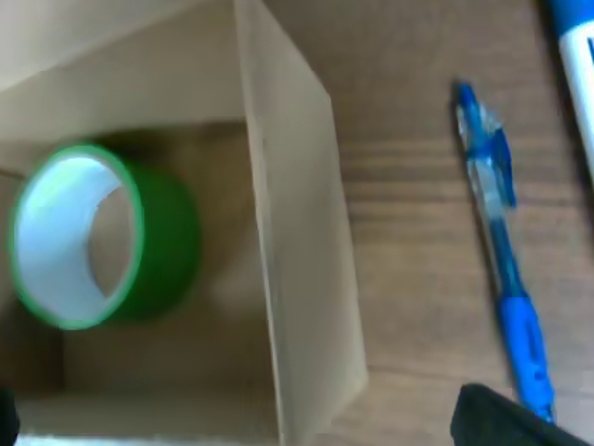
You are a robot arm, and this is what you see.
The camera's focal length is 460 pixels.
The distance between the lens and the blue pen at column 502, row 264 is 0.192 meters.
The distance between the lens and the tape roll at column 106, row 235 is 0.261 meters.
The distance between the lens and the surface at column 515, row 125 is 0.202 meters.
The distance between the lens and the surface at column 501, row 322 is 0.197 meters.
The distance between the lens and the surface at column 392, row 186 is 0.215 meters.
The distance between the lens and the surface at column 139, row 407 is 0.200 meters.
